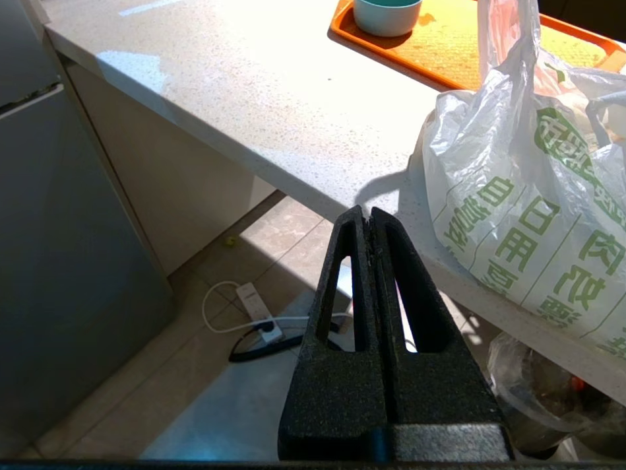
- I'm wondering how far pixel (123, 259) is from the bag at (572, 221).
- 96.9 cm
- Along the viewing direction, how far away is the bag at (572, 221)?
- 27.7 cm
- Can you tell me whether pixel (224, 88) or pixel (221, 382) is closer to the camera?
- pixel (224, 88)
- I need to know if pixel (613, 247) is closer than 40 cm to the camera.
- yep
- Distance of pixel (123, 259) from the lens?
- 102.4 cm
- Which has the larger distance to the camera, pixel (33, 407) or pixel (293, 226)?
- pixel (293, 226)
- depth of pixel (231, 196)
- 137.1 cm
